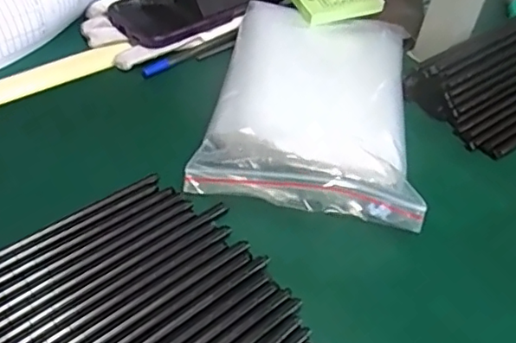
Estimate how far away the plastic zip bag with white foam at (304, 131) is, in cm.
44.2
